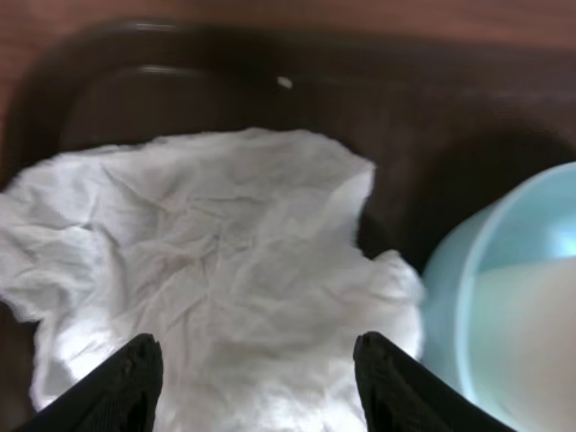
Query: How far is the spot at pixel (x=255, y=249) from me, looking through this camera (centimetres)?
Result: About 15.3 cm
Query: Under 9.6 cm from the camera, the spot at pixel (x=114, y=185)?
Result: Nope
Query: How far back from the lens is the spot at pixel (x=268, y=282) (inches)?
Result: About 5.9 in
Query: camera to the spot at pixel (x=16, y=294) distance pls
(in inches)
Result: About 5.1 in
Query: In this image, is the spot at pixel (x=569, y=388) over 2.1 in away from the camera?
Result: Yep
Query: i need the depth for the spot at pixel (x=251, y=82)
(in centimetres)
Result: About 16.6 cm
